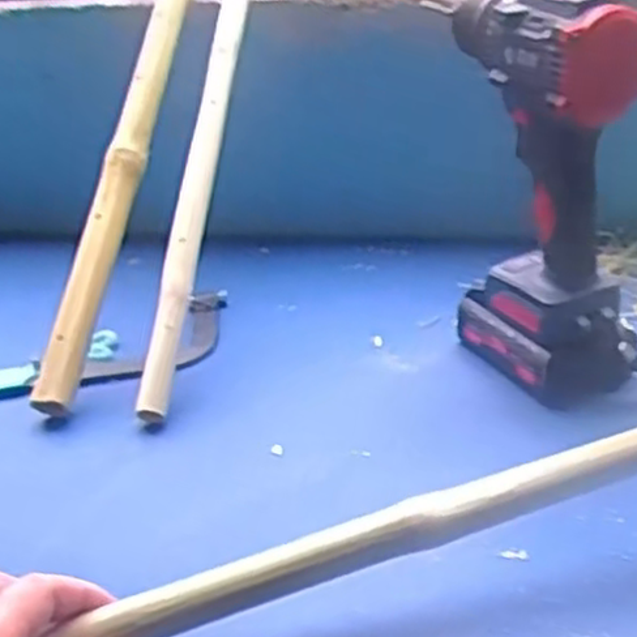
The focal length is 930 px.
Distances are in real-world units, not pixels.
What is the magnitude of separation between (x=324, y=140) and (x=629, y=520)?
47.4 centimetres

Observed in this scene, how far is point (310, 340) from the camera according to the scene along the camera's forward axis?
68.2cm

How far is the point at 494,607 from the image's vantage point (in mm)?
424

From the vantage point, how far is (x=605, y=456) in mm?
424

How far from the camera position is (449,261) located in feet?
2.649

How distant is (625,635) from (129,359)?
1.388ft

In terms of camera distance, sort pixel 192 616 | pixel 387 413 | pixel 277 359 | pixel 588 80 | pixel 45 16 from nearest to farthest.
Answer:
1. pixel 192 616
2. pixel 588 80
3. pixel 387 413
4. pixel 277 359
5. pixel 45 16

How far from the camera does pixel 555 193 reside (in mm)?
564

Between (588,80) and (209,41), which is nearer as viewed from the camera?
(588,80)

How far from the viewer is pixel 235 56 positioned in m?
0.772

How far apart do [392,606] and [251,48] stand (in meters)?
0.513

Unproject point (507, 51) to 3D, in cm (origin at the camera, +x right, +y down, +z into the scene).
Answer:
(10.8, -14.7, 54.7)

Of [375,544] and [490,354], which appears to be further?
[490,354]

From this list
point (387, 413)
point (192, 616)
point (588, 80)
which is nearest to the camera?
point (192, 616)

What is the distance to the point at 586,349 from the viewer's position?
56.7 centimetres

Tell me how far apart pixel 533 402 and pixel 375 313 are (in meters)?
0.162

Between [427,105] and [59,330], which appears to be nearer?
[59,330]

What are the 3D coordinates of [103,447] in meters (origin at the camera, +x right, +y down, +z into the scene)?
(-0.133, 0.081, 0.584)

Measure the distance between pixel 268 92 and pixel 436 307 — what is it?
0.237 m

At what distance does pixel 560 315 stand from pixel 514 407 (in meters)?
0.067

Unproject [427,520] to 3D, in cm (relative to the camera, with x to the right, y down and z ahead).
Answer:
(5.0, 9.2, 41.3)

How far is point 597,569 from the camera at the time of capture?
43.9cm

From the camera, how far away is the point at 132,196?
0.701 meters
